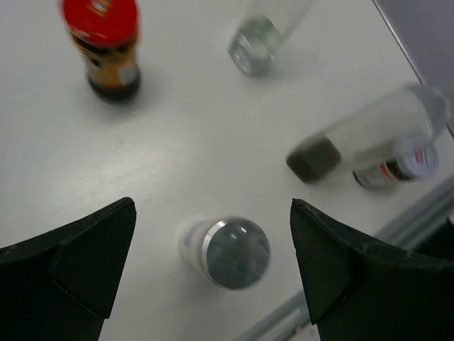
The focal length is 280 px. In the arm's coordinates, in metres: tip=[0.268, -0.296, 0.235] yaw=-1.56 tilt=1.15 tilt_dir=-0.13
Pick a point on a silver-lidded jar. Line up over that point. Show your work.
Silver-lidded jar: pixel (228, 250)
Where the gripper would land: (167, 227)
Offset right in the picture ≈ 0.032 m
Offset up in the picture ≈ -0.025 m
Picture right, in the arm's axes = (cos(yaw), sin(yaw)) = (cos(-1.56), sin(-1.56)) = (0.011, -1.000)
Picture up, in the arm's axes = (-sin(yaw), cos(yaw)) = (1.000, 0.011)
Move = offset right · picture right + offset up · picture up = 0.032 · (0.011, -1.000) + (-0.025) · (1.000, 0.011) = (-0.025, -0.032) m
Goal = tip + move = (0.268, -0.296) + (-0.025, -0.032) = (0.243, -0.328) m
Length of the move = √((-0.025)² + (-0.032)²) = 0.041 m
Lined up before the move (within 0.02 m)? 0.041 ≥ 0.02, so no
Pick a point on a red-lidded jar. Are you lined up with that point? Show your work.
Red-lidded jar: pixel (103, 26)
Where the gripper would land: (167, 227)
Offset right in the picture ≈ -0.078 m
Offset up in the picture ≈ 0.161 m
Picture right, in the arm's axes = (cos(yaw), sin(yaw)) = (cos(-1.56), sin(-1.56)) = (0.011, -1.000)
Picture up, in the arm's axes = (-sin(yaw), cos(yaw)) = (1.000, 0.011)
Move = offset right · picture right + offset up · picture up = -0.078 · (0.011, -1.000) + 0.161 · (1.000, 0.011) = (0.160, 0.080) m
Goal = tip + move = (0.268, -0.296) + (0.160, 0.080) = (0.428, -0.216) m
Length of the move = √(0.160² + 0.080²) = 0.179 m
Lined up (within 0.02 m)? 0.179 ≥ 0.02, so no
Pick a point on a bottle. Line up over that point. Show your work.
Bottle: pixel (413, 113)
Where the gripper would land: (167, 227)
Offset right in the picture ≈ 0.187 m
Offset up in the picture ≈ 0.090 m
Picture right, in the arm's axes = (cos(yaw), sin(yaw)) = (cos(-1.56), sin(-1.56)) = (0.011, -1.000)
Picture up, in the arm's axes = (-sin(yaw), cos(yaw)) = (1.000, 0.011)
Move = offset right · picture right + offset up · picture up = 0.187 · (0.011, -1.000) + 0.090 · (1.000, 0.011) = (0.092, -0.186) m
Goal = tip + move = (0.268, -0.296) + (0.092, -0.186) = (0.360, -0.482) m
Length of the move = √(0.092² + (-0.186)²) = 0.208 m
Lined up before the move (within 0.02 m)? 0.208 ≥ 0.02, so no
